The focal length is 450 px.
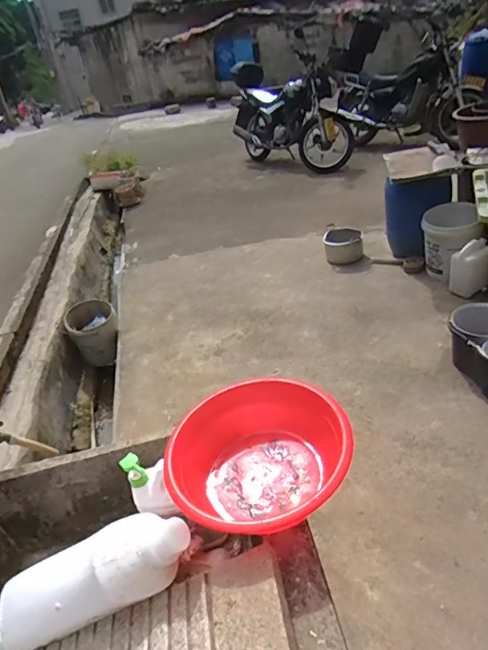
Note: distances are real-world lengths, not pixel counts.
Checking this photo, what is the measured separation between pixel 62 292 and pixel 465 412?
2.238 metres

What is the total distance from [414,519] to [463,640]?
1.083 feet

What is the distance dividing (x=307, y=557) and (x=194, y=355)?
5.315 ft

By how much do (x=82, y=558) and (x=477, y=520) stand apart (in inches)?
45.91

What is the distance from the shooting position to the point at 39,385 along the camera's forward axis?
6.614 feet

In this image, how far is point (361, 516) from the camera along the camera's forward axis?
4.595 ft

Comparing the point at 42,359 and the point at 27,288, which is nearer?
the point at 42,359

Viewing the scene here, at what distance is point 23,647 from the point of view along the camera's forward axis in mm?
681

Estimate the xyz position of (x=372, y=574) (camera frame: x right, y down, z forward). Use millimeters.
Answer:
(359, 694, 1248)

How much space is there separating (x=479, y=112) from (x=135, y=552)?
2.671m

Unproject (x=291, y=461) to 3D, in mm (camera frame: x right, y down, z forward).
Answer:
(83, 237, 777)

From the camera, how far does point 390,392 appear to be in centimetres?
177.6

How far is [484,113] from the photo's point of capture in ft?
7.815

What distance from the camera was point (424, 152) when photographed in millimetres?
2241

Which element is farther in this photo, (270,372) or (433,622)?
(270,372)

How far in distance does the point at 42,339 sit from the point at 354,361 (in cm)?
155.3

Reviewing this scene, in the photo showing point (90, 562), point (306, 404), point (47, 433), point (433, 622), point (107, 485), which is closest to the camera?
point (90, 562)

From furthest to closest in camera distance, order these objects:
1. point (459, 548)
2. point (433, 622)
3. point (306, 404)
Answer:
point (459, 548) > point (433, 622) > point (306, 404)

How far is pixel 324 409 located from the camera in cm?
76.8

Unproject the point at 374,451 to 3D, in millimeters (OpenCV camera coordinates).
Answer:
(453, 439, 1558)

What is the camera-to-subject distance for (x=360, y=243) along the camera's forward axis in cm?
253.4

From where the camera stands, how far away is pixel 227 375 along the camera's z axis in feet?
6.690

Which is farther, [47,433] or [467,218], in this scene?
[467,218]
